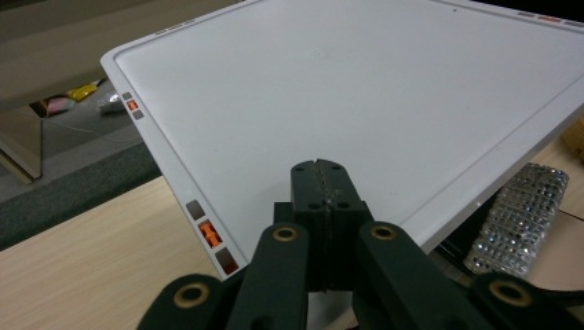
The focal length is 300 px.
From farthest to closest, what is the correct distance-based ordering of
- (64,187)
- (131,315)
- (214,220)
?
(64,187) → (131,315) → (214,220)

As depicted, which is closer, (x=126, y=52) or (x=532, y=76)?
(x=532, y=76)

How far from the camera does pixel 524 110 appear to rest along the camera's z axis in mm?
141

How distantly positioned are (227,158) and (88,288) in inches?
9.77

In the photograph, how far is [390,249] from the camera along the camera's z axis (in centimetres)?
6.3

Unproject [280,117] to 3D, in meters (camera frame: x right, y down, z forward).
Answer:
(-0.005, -0.026, 0.167)

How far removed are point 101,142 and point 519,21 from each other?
5.965ft

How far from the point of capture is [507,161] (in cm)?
10.7

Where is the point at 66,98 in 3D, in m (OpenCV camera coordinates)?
(-1.511, -0.451, 2.005)

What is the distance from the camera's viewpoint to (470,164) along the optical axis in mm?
112

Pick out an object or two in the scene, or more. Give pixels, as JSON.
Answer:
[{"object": "rhinestone strap", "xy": [517, 220]}]

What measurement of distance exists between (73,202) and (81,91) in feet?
3.588

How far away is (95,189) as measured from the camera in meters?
1.331

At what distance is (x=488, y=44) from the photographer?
0.195 meters

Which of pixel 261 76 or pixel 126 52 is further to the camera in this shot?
pixel 126 52

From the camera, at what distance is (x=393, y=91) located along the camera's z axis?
0.173m

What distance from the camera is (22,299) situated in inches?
11.24

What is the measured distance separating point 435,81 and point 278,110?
9.4cm
